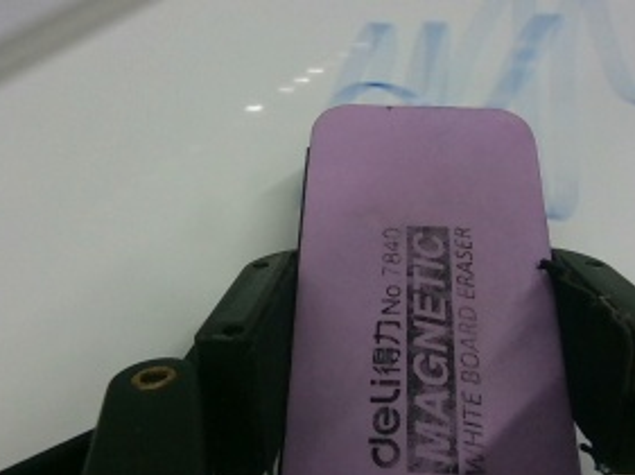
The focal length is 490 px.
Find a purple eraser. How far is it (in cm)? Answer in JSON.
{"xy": [430, 458], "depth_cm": 7.5}
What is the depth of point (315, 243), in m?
0.090
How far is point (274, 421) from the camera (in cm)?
7.6
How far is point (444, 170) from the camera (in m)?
0.096
